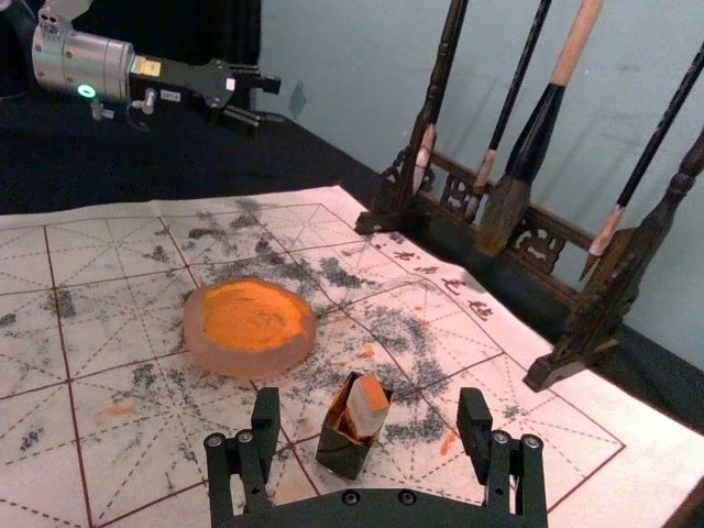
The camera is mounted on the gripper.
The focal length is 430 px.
[request] How far away from the viewer does the surface at (x=188, y=337) sit? Use m.
[reply] 0.289
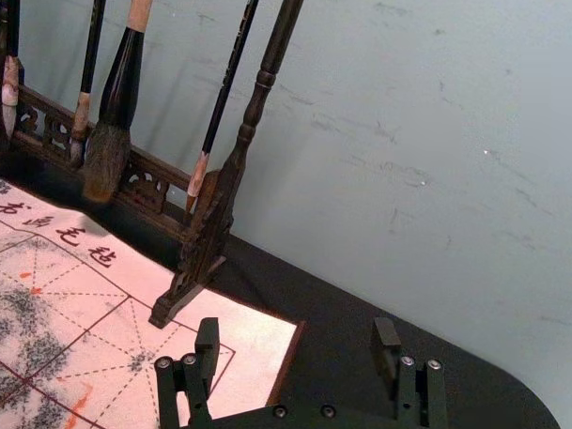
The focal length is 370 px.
[request] How far away from the viewer does the surface at (x=571, y=362) sit? Use m.
[reply] 0.400
